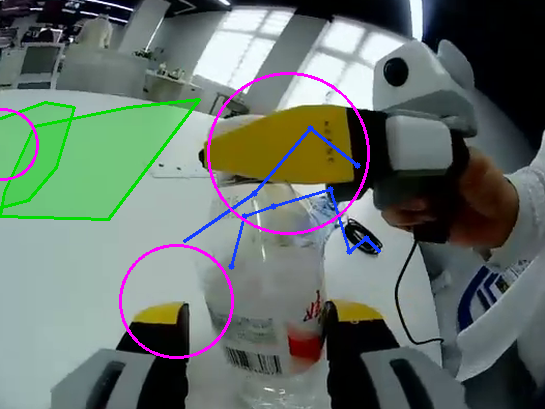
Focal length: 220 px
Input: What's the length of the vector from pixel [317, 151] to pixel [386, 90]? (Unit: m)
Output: 0.112
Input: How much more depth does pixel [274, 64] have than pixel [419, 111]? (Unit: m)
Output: 2.693
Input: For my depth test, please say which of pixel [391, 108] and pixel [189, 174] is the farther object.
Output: pixel [189, 174]
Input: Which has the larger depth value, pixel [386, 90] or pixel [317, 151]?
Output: pixel [386, 90]
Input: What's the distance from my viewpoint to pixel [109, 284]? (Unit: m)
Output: 0.131
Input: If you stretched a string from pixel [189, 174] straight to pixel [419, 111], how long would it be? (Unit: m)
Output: 0.348
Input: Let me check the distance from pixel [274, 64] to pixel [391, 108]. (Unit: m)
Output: 3.353
